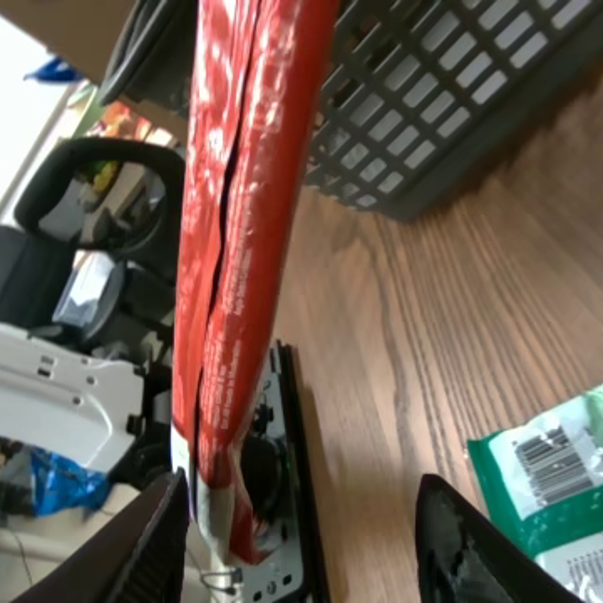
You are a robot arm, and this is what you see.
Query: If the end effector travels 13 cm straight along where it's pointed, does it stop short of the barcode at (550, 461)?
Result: yes
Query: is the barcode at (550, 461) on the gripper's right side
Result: yes
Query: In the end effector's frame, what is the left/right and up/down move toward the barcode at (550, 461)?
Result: right by 13.7 cm / down by 13.4 cm
